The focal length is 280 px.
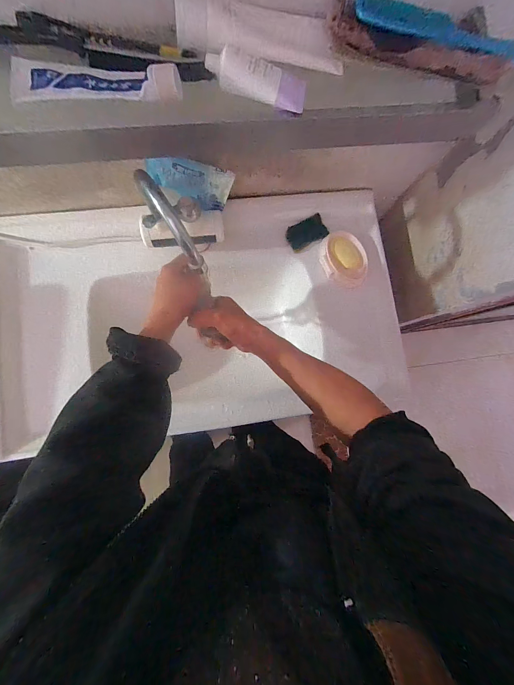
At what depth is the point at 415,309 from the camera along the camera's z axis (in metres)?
0.652

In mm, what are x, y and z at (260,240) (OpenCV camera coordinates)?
(8, -221, 601)

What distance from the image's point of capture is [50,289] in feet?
1.836

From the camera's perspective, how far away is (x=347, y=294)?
1.969 feet

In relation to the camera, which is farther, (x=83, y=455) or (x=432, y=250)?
(x=432, y=250)

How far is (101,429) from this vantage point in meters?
0.299

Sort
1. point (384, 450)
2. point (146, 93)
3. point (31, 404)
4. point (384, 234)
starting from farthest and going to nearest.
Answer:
point (384, 234) → point (31, 404) → point (384, 450) → point (146, 93)

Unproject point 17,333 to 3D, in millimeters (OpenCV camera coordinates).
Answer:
(-462, -18, 533)

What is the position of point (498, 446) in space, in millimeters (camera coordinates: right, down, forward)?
(1202, 516, 1376)

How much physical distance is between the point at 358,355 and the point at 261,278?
0.905ft

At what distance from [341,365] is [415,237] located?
0.329 metres

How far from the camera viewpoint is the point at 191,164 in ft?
1.446

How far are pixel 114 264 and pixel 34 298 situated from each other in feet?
0.533

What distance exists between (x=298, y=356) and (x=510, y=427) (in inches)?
59.62

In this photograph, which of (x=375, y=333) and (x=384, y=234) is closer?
(x=375, y=333)

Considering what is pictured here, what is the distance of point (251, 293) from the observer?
2.114 feet

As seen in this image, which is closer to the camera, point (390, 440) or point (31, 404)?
point (390, 440)

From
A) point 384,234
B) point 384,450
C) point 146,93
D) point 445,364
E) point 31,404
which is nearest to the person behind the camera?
point 146,93

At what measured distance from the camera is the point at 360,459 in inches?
13.57

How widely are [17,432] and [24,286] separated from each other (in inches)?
10.93

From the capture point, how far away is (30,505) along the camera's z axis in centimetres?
24.0

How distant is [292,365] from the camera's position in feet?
1.324

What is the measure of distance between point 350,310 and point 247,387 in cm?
28.7
